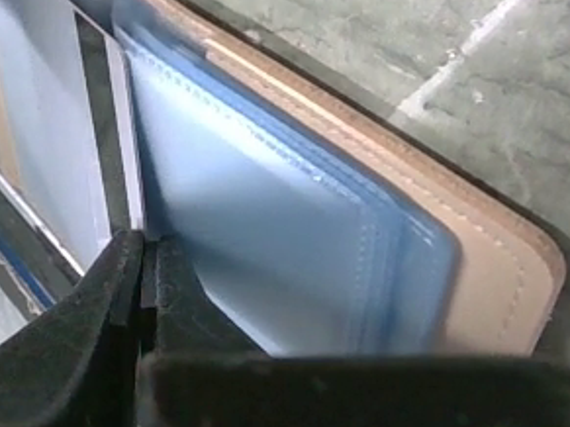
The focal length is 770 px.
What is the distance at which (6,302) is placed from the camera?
0.396m

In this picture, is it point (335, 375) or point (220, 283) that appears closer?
point (335, 375)

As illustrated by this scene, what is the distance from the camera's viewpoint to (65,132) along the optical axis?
0.591 feet

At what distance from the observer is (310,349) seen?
5.39 inches

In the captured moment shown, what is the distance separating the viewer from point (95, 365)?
0.265ft

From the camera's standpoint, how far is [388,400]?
1.34 inches

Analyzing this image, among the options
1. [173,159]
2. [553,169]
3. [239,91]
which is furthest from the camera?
[173,159]

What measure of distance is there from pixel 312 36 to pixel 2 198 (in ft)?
0.737

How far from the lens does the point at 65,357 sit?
83 millimetres

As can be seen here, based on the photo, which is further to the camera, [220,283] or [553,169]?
[220,283]

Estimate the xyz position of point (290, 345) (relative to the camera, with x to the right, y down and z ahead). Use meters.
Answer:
(0.001, 0.023, 0.141)

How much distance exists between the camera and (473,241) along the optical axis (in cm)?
9.5

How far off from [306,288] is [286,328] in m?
0.014

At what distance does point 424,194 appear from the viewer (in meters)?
0.098

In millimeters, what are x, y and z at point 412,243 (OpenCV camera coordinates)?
(16, 4, 103)

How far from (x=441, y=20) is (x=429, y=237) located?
0.091 feet

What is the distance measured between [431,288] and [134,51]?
0.064 meters
